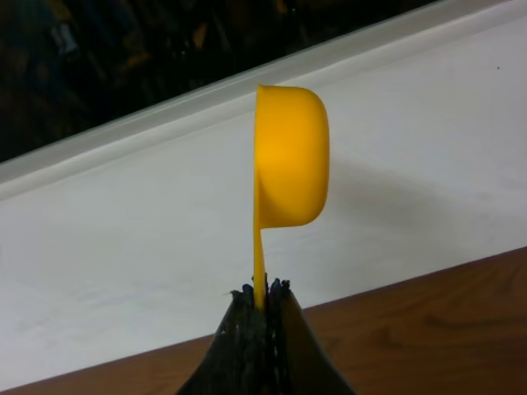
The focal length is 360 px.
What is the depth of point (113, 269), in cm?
49.6
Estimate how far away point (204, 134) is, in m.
0.40
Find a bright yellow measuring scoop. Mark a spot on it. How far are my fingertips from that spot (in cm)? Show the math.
Where the fingertips would meet: pixel (255, 326), depth ≈ 9.5 cm
Bright yellow measuring scoop: pixel (290, 111), depth ≈ 11.2 cm
Forward = object depth - fingertip depth = 11.2 - 9.5 = 1.7 cm
Right of the fingertips ≈ 1.1 cm
Down from the fingertips ≈ -6.1 cm
Total distance = √(forward² + right² + down²) = √(1.7² + 1.1² + (-6.1)²) = 6.4 cm
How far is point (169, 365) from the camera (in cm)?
58.6
